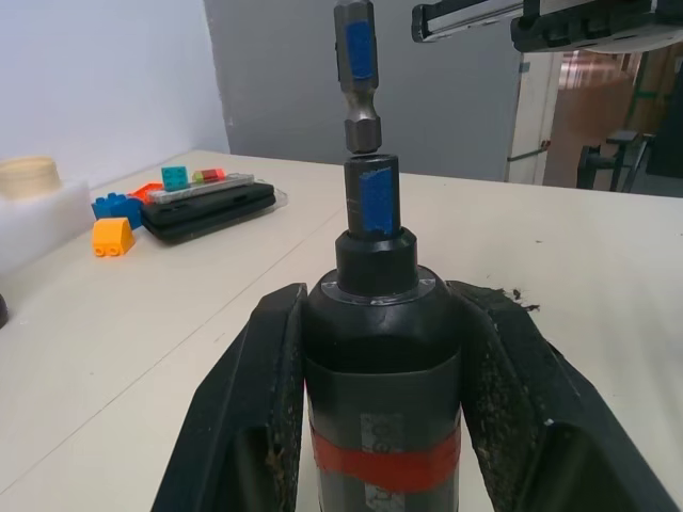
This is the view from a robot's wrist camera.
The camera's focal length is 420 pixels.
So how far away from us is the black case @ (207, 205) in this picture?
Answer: 49.1 cm
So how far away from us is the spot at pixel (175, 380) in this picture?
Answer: 28.1 cm
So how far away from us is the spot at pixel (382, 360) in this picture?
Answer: 7.5 cm
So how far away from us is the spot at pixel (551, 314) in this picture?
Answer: 32.0 cm
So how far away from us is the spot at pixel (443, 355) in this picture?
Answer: 7.7 cm
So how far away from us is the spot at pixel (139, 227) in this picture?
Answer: 51.4 cm
